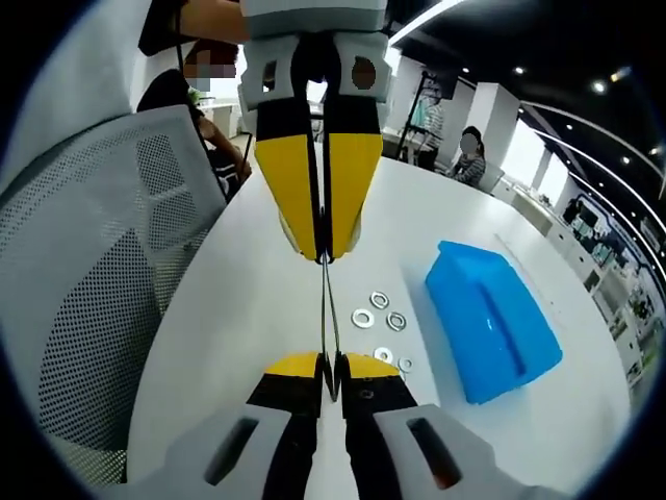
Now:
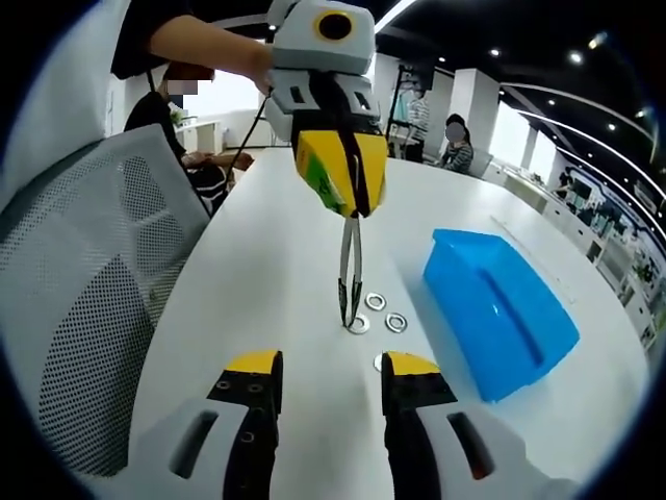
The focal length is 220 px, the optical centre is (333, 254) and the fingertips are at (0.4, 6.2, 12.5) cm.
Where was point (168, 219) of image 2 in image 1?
[185, 195]
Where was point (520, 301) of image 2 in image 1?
[512, 317]
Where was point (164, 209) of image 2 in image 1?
[182, 186]
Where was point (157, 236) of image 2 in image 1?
[173, 211]
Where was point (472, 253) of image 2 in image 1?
[473, 267]
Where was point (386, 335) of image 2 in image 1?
[386, 332]
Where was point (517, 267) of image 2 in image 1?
[513, 285]
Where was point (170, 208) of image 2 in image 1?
[187, 185]
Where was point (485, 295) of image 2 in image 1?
[479, 307]
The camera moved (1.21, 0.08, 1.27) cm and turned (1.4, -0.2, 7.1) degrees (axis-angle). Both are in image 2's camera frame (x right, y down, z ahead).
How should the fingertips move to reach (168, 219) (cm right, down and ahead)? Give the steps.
In image 1: (185, 195)
Lens distortion: too large to triangulate
Depth by eye ≈ 21.2 cm
Right of the camera ≈ -20.4 cm
Down from the camera ≈ -4.3 cm
Offset = (right, down, depth) - fingertips = (-20.4, -4.3, 21.2) - (0.4, 6.2, 12.5) = (-20.8, -10.5, 8.7) cm
Between the fingers? no
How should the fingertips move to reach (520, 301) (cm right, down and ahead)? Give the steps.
In image 1: (512, 317)
Lens distortion: too large to triangulate
Depth by eye ≈ 17.8 cm
Right of the camera ≈ 21.2 cm
Down from the camera ≈ 5.3 cm
Offset = (right, down, depth) - fingertips = (21.2, 5.3, 17.8) - (0.4, 6.2, 12.5) = (20.8, -0.9, 5.3) cm
Between the fingers? no
